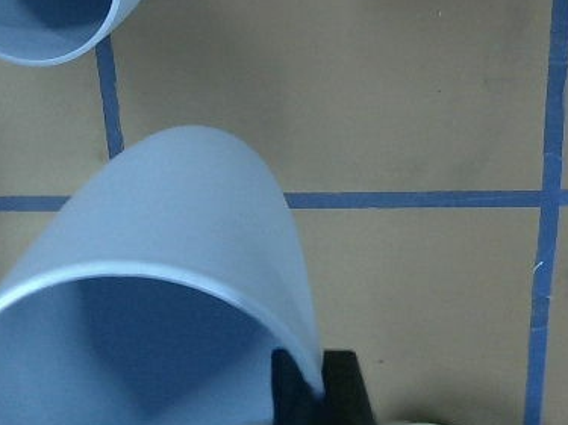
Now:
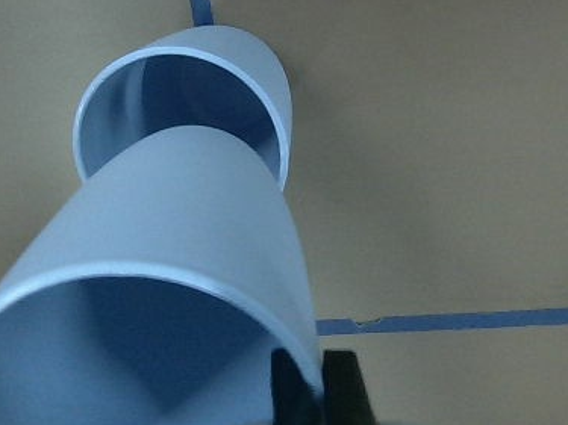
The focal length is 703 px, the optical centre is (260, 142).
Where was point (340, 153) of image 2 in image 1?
[206, 29]
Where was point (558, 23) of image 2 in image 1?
out of view
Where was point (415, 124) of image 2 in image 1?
[275, 5]
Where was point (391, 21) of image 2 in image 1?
out of view
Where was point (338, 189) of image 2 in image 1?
[203, 65]
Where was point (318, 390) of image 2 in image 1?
on the gripper
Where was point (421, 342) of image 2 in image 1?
hidden
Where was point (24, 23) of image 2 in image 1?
out of view
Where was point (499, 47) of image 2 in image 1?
out of view
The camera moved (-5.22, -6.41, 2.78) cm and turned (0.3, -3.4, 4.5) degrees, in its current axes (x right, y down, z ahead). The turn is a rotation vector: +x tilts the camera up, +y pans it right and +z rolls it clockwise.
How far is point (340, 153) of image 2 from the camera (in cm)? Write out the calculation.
Match in image 1: (206, 29)
Lens distortion: small
Without the rotation = (206, 29) rotated by (-0.3, 3.4, -4.5) degrees = (239, 36)
Shift in y = 36 − 153 = -117 px
Pixels from centre = 36 − 142 = -106 px
Depth = (focal length × move down − pixels from centre × move ahead) ÷ shift = (703 × (-6.41) − (-106) × 2.78) ÷ (-117) = (-4506.23 − (-294.68)) ÷ (-117) = -4211.55 ÷ (-117) = 36.0 cm
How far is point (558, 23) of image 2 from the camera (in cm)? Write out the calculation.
Match in image 1: out of view, so can't triangulate
Depth ≈ 32.1 cm
